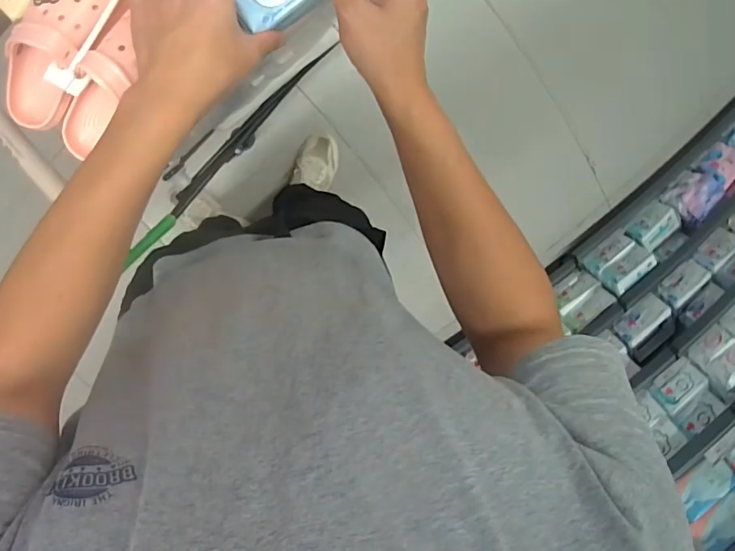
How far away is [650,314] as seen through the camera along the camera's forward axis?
1.122 m

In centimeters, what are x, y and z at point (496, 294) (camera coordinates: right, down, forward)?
(9.9, 1.3, 37.3)

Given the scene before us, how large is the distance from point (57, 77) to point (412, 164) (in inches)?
11.74

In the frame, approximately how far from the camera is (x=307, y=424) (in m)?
0.241

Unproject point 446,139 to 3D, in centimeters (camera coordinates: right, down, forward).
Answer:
(6.1, -9.8, 35.5)

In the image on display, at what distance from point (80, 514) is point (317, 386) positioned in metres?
0.140

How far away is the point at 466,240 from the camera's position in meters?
0.368

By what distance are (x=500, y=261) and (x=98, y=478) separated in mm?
303

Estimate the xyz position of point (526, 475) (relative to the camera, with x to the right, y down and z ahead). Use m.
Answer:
(0.081, 0.091, 0.218)

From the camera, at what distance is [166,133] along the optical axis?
0.292 m

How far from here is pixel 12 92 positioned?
0.364 meters

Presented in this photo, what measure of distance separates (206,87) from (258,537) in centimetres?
26.9

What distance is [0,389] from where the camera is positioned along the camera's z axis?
244 mm

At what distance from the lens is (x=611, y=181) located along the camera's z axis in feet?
4.690

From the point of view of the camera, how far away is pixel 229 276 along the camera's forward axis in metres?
0.394

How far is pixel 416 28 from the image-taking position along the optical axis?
1.086 feet
